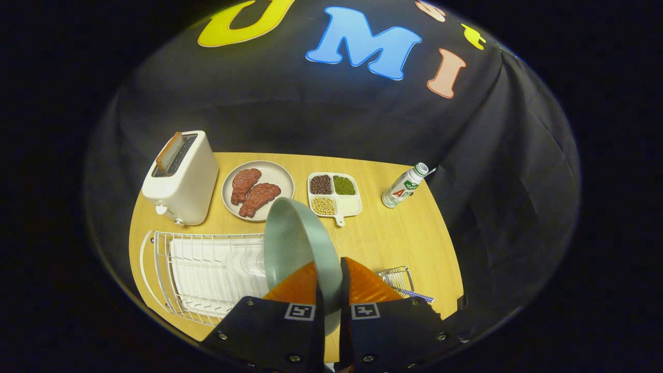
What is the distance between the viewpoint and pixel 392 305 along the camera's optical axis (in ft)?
0.209

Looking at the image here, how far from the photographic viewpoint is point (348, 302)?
75 millimetres

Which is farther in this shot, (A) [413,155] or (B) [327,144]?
(A) [413,155]

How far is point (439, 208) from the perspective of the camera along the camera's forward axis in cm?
90.8

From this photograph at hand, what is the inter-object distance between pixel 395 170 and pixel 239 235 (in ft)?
2.087

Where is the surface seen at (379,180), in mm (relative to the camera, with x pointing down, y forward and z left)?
(-57, 617, -162)

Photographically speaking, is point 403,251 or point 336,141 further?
point 336,141

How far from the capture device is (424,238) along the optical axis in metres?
0.502

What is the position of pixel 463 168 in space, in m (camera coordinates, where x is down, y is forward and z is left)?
(-0.157, 0.727, -0.691)

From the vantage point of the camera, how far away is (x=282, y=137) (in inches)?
22.81

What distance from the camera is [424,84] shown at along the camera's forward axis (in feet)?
1.461

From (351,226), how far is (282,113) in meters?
0.471

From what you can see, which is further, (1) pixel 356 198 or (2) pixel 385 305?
(1) pixel 356 198

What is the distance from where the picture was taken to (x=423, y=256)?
17.97 inches

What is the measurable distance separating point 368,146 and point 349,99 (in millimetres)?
273

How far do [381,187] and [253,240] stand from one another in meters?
0.459

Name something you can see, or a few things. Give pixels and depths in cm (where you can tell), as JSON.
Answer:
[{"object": "small bottle", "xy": [405, 186], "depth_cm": 45.0}, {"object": "white wire dish rack", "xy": [207, 269]}, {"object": "wooden table", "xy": [393, 233], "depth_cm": 48.7}, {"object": "white toaster", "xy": [181, 178]}, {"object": "grey-green plate", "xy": [295, 243]}, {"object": "small wire basket", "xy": [398, 278]}]

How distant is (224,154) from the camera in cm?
48.4
